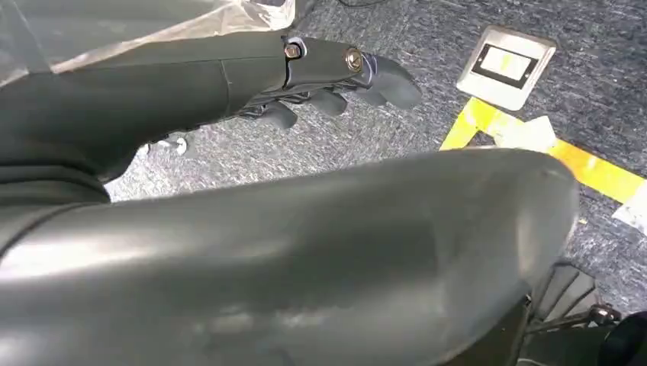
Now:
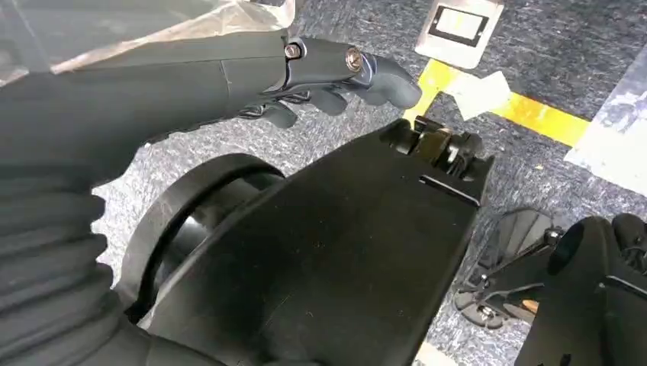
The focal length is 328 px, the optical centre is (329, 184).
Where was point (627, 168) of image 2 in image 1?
out of view
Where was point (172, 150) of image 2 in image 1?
[203, 161]
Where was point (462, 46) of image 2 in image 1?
[507, 86]
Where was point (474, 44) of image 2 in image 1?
[520, 86]
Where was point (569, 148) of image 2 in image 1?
[619, 204]
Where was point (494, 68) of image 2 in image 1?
[539, 112]
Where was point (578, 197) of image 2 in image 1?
[626, 259]
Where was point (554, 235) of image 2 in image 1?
[602, 312]
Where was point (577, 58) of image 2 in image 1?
[635, 110]
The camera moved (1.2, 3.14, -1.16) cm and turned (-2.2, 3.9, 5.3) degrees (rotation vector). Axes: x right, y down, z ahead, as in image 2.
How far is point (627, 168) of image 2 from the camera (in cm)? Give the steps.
In image 1: out of view, so can't triangulate
Depth ≈ 49.8 cm
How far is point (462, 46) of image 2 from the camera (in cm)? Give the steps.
In image 1: (507, 86)
Lens distortion: small
Corrected for the turn = (507, 86) rotated by (2.2, -3.9, -5.3) degrees = (471, 61)
Shift in y = 61 − 46 = 15 px
Pixels from centre = 61 − 184 = -123 px
Depth = (focal length × move down − pixels from centre × move ahead) / shift = (328 × 3.14 − (-123) × (-1.16)) / 15 = (1029.92 − 142.68) / 15 = 887.24 / 15 = 59.1 cm
